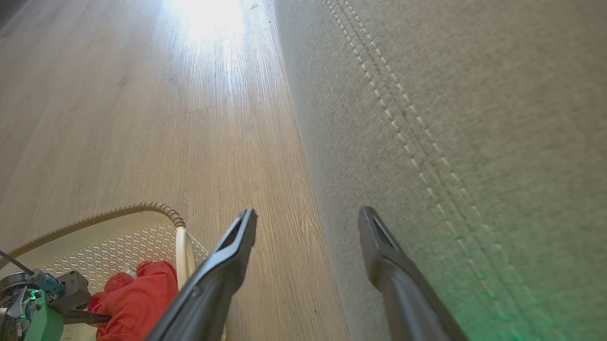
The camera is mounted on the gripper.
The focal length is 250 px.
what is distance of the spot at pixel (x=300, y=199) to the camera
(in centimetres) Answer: 46.4 cm
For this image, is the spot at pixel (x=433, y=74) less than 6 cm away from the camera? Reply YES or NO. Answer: NO
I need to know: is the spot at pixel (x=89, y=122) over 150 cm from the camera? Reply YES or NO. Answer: NO
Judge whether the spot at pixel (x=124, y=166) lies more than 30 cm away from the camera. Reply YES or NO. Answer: YES
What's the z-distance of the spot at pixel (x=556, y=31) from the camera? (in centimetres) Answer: 9.0 cm
